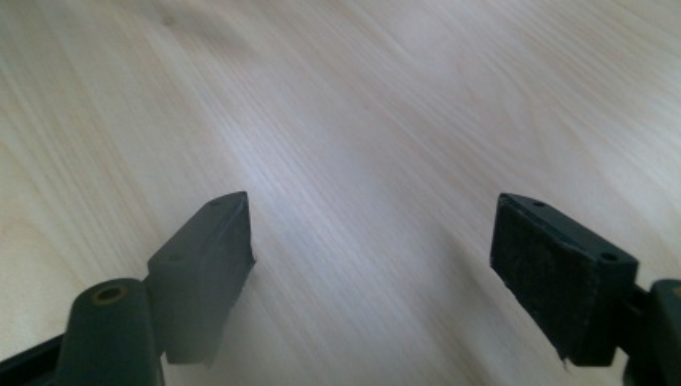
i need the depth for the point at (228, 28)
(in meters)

About 0.156 meters.

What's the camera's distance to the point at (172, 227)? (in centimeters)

About 11.4 centimeters.

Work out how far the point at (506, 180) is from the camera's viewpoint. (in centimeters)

About 13.0 centimeters.

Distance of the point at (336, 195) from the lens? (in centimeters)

About 12.3 centimeters.

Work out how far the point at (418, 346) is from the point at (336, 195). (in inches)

About 2.2 inches.

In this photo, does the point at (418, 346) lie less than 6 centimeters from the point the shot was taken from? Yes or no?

No.

